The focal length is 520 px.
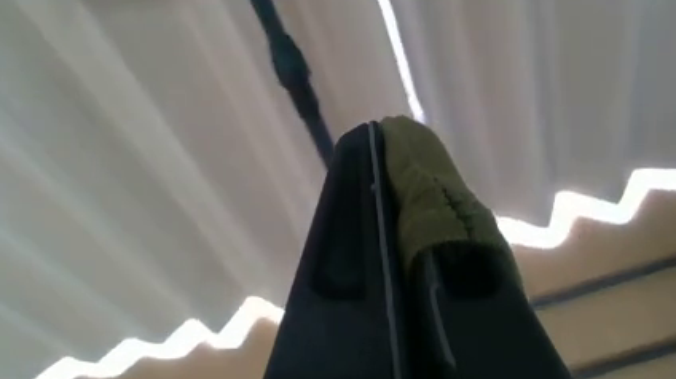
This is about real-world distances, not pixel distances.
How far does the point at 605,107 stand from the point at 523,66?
216 millimetres

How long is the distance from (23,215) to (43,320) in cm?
34.7

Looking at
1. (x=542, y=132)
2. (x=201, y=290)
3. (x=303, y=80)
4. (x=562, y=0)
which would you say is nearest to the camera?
(x=303, y=80)

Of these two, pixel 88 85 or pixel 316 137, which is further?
pixel 88 85

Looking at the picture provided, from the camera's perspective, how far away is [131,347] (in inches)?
50.83

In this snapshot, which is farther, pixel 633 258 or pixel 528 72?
pixel 633 258

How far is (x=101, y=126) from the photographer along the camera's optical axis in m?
0.85

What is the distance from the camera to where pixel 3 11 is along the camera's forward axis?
70.6 cm

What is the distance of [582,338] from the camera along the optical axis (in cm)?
103.0

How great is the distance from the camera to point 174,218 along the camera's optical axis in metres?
1.03

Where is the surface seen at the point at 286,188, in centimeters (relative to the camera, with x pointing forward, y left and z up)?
(97.9, 9.5, 0.2)

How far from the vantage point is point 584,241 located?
45.18 inches

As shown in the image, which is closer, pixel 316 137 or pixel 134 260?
pixel 316 137

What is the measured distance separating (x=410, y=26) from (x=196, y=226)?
0.58 m

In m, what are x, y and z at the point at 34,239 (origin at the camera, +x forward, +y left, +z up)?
(0.987, 0.565, -0.093)

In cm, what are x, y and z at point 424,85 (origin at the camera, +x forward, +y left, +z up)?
(86.2, -14.5, 17.4)

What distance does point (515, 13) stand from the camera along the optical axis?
781mm

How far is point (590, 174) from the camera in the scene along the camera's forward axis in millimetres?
1085

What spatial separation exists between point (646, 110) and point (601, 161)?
0.13 metres

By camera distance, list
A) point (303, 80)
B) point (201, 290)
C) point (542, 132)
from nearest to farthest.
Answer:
point (303, 80) → point (542, 132) → point (201, 290)

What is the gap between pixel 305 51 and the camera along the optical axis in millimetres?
841

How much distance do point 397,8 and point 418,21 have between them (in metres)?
0.04

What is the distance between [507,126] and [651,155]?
371 mm
